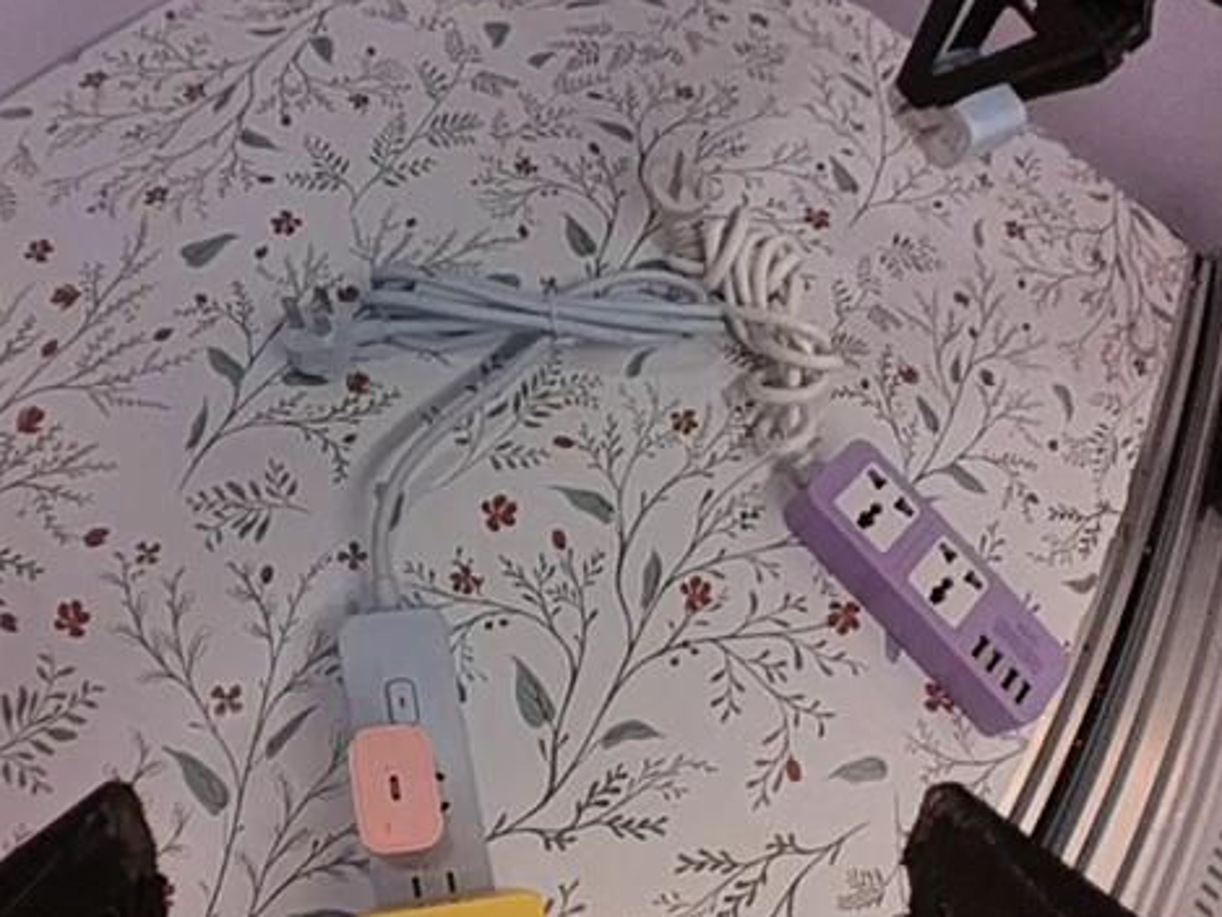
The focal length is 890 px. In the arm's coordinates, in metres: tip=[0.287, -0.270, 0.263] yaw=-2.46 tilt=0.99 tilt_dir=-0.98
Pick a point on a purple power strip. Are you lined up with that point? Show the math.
Purple power strip: pixel (863, 522)
Going straight down, the gripper lands at: (437, 870)
Gap right in the picture ≈ 0.185 m
Gap up in the picture ≈ 0.147 m
Picture right, in the arm's axes = (cos(yaw), sin(yaw)) = (cos(-2.46), sin(-2.46)) = (-0.777, -0.630)
Picture up, in the arm's axes = (-sin(yaw), cos(yaw)) = (0.630, -0.777)
Move = gap right × picture right + gap up × picture up = 0.185 × (-0.777, -0.630) + 0.147 × (0.630, -0.777) = (-0.051, -0.231) m
Goal = tip + move = (0.287, -0.270) + (-0.051, -0.231) = (0.236, -0.501) m
Length of the move = √((-0.051)² + (-0.231)²) = 0.237 m
Lined up (within 0.02 m)? 0.237 ≥ 0.02, so no
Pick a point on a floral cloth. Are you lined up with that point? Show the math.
Floral cloth: pixel (35, 517)
Going straight down, the gripper lands at: (437, 870)
Gap right in the picture ≈ -0.193 m
Gap up in the picture ≈ 0.136 m
Picture right, in the arm's axes = (cos(yaw), sin(yaw)) = (cos(-2.46), sin(-2.46)) = (-0.777, -0.630)
Picture up, in the arm's axes = (-sin(yaw), cos(yaw)) = (0.630, -0.777)
Move = gap right × picture right + gap up × picture up = -0.193 × (-0.777, -0.630) + 0.136 × (0.630, -0.777) = (0.236, 0.016) m
Goal = tip + move = (0.287, -0.270) + (0.236, 0.016) = (0.523, -0.254) m
Length of the move = √(0.236² + 0.016²) = 0.237 m
Lined up (within 0.02 m)? 0.237 ≥ 0.02, so no
